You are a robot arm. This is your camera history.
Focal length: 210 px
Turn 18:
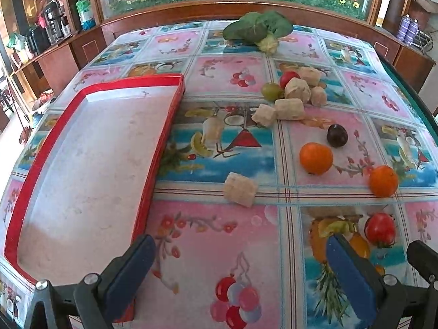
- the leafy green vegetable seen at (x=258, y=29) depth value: 32.4 cm
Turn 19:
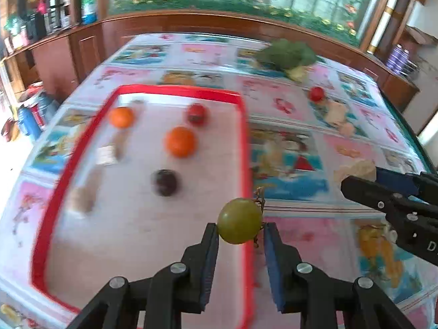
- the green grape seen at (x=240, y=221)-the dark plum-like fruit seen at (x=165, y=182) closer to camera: the green grape
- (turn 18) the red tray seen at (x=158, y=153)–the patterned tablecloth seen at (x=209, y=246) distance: 9.6 cm
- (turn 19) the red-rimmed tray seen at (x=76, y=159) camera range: 18.3 cm
